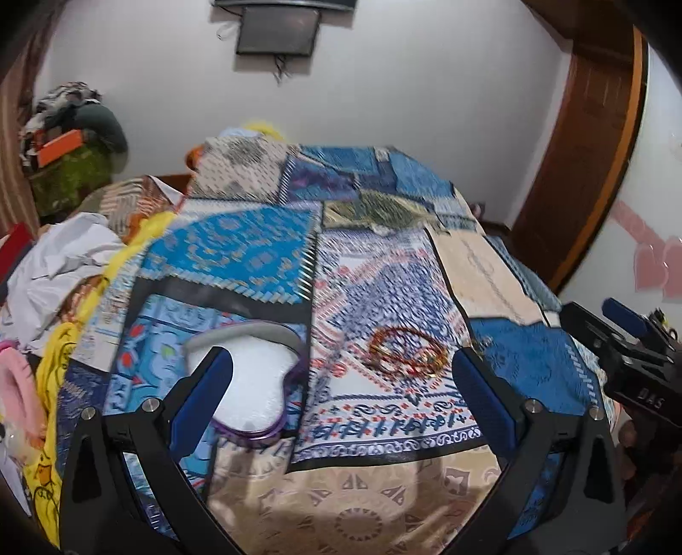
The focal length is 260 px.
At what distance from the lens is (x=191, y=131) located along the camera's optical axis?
44.70 inches

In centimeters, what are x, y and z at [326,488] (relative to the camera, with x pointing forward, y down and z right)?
(12.1, 13.0, -0.9)

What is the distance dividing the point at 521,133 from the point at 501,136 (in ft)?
0.750

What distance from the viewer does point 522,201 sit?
1.797m

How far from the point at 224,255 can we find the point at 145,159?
1500 millimetres

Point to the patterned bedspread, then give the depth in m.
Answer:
(350,491), 0.119 m

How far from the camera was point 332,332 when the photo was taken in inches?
10.06

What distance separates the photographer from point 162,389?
0.566ft

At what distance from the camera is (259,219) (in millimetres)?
405

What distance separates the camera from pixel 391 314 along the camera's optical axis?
234 mm

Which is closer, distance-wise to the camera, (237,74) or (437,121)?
(237,74)

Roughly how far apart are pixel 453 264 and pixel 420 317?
14.0 cm

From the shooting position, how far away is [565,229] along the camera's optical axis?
4.290 ft

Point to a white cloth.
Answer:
[56,273]

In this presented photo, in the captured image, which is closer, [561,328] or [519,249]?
[561,328]

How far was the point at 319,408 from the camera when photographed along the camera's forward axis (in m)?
0.162

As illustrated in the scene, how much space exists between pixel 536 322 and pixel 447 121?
1563 mm

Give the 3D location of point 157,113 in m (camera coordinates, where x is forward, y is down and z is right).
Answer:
(0.987, -0.911, -1.041)

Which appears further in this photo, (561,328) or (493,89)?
(493,89)
